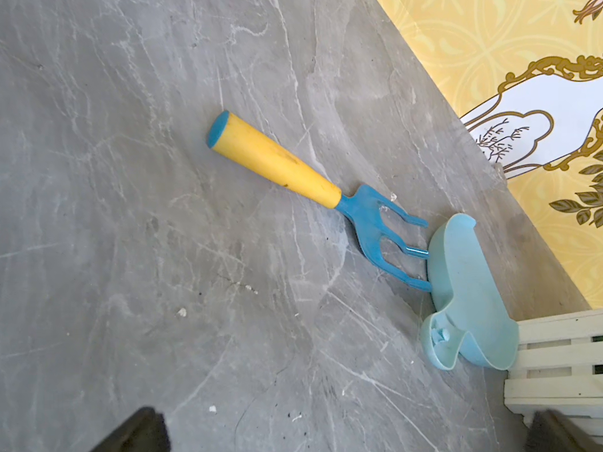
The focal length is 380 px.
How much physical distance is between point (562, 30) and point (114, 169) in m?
0.496

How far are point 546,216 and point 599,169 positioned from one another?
103mm

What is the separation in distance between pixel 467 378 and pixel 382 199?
0.573ft

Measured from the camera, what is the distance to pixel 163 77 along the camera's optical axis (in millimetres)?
252

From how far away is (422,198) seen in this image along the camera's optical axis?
39.2cm

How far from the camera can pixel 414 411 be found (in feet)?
0.966

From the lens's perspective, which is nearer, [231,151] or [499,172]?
[231,151]

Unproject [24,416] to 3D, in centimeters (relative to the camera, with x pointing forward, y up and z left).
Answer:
(16.9, -7.1, 10.9)

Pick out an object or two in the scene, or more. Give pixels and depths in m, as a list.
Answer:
- yellow-handled blue fork [299,174]: 0.270 m
- light blue dustpan [466,298]: 0.380 m
- white picket fence [572,355]: 0.340 m
- desk [26,176]: 0.193 m

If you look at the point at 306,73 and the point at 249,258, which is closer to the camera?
the point at 249,258

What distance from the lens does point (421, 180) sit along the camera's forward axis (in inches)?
15.75

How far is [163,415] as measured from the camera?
197 mm

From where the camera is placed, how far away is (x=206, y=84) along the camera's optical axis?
270mm

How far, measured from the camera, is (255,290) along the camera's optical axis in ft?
0.804

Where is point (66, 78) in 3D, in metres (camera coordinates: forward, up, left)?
(0.217, 0.074, 0.124)

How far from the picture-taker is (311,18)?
14.47 inches

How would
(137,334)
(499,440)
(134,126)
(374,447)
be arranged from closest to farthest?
(137,334), (134,126), (374,447), (499,440)

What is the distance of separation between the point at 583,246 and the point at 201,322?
630 mm
